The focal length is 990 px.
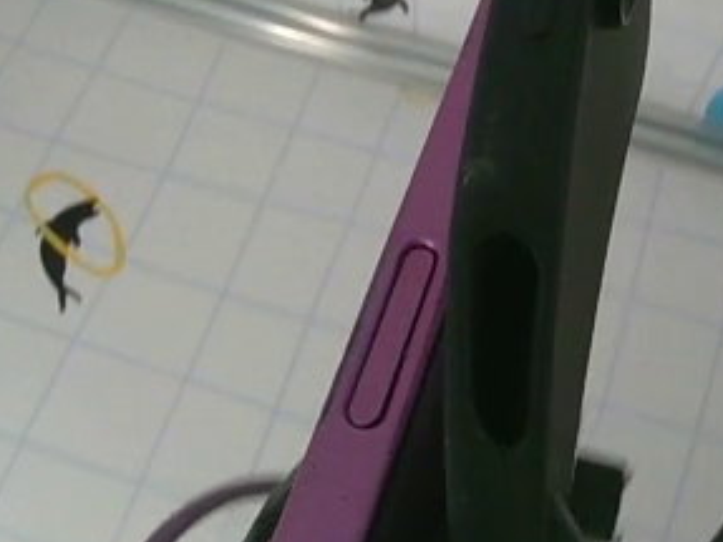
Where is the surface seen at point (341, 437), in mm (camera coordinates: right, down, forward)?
(-2, 18, 110)

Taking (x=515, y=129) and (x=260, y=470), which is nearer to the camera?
(x=515, y=129)

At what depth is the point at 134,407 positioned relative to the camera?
2.640 ft

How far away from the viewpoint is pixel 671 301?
2.630 ft

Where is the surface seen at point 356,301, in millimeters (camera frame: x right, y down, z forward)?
(-2, 23, 821)

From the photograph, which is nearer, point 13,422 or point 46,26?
point 13,422

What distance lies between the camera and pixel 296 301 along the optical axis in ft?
2.703

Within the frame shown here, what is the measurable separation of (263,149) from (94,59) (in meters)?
0.179

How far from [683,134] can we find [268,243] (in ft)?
1.200

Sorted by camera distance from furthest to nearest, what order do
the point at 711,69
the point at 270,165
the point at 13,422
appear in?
the point at 270,165
the point at 13,422
the point at 711,69

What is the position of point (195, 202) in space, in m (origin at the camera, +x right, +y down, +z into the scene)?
(-0.139, -0.059, 0.856)

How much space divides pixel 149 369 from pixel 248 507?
136mm

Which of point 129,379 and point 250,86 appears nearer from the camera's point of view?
point 129,379

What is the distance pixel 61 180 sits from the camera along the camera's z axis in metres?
0.869

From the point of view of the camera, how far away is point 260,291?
82.9 cm

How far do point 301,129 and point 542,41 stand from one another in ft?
2.614

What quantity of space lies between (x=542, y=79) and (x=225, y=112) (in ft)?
2.684

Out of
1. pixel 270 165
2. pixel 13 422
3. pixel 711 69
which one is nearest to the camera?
pixel 711 69

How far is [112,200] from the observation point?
0.861 metres

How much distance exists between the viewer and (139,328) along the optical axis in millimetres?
825

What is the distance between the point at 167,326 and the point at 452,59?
1.077ft

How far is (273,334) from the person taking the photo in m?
0.816

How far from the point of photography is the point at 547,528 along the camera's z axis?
0.080m
